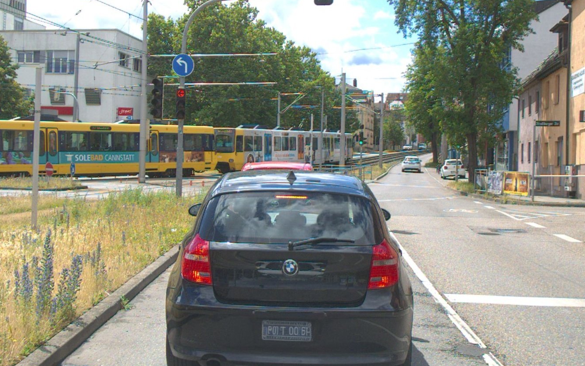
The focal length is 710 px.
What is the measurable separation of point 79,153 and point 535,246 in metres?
34.1

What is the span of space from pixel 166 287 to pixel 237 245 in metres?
4.18

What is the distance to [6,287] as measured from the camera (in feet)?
23.4

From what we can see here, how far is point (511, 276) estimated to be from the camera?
9897mm

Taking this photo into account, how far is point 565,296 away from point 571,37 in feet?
85.5

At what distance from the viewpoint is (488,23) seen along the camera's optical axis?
36003mm

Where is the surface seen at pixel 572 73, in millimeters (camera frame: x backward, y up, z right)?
(-31685, 4638, 12333)

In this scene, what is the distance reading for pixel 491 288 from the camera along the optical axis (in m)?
8.96

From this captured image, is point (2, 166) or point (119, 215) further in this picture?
point (2, 166)

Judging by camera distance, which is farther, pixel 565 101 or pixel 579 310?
pixel 565 101

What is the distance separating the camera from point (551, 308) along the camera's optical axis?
7.79 metres

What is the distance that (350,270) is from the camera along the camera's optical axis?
14.4 feet

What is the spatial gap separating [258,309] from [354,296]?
2.04 ft

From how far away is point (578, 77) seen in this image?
30585 mm

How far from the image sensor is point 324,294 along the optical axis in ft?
14.4

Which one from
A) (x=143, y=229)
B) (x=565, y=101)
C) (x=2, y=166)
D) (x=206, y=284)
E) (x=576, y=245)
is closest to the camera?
(x=206, y=284)

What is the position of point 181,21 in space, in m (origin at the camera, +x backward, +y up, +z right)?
(-78.46, 17.25, -12.43)

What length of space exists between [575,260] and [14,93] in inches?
2284

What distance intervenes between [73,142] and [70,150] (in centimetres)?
316

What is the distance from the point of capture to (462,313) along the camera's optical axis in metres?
7.52

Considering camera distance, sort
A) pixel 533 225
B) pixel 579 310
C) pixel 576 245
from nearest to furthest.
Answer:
1. pixel 579 310
2. pixel 576 245
3. pixel 533 225

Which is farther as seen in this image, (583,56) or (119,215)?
(583,56)

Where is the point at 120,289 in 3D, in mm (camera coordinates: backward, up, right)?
(-7660, -1105, -1868)
